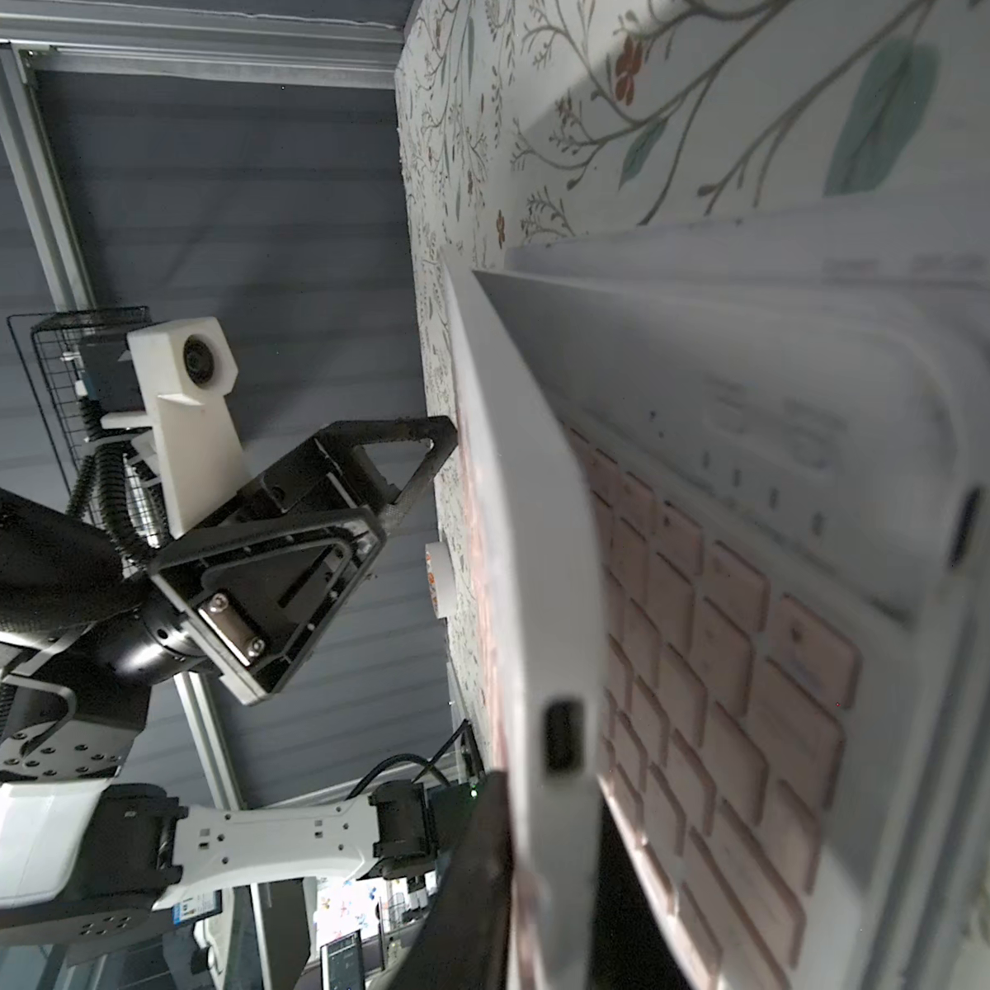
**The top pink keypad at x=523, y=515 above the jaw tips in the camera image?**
Yes

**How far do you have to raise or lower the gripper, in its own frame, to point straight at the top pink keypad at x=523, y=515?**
Up by 0.057 m

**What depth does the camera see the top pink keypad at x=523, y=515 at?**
0.062 m

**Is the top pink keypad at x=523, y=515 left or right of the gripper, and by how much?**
Left by 0.003 m

